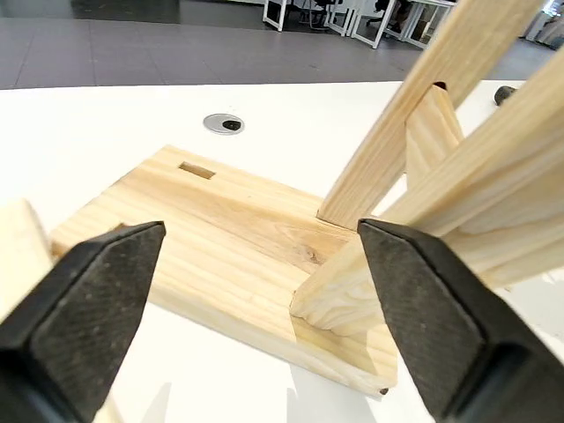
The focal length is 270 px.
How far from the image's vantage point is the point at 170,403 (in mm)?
152

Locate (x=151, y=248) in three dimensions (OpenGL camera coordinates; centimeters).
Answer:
(-4.3, -0.9, -8.9)

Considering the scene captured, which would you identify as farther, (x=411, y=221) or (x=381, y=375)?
(x=381, y=375)

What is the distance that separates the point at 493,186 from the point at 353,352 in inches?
5.19

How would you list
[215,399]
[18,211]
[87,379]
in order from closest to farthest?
1. [87,379]
2. [215,399]
3. [18,211]

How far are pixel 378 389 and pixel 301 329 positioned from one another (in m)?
0.06

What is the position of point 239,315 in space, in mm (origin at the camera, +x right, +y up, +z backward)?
(-25, -59, -172)

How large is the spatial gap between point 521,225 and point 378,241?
43 mm

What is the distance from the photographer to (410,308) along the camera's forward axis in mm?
69

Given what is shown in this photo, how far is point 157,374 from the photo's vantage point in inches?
6.36

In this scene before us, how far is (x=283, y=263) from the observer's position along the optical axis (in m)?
0.21

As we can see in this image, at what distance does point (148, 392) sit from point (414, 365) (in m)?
0.15

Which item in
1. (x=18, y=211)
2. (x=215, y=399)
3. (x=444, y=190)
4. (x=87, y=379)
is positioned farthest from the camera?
(x=18, y=211)

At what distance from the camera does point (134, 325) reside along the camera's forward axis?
0.08 m

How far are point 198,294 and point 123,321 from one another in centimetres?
10.5

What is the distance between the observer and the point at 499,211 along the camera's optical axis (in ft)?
0.27

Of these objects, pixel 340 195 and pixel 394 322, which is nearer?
pixel 394 322

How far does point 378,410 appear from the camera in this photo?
17.1 cm

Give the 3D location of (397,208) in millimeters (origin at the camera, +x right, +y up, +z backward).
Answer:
(43, 5, -97)

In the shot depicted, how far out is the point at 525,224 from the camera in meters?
0.08

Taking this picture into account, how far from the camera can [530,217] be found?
79 millimetres

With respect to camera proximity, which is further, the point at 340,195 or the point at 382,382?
the point at 340,195

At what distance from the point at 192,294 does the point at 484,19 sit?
0.24 meters
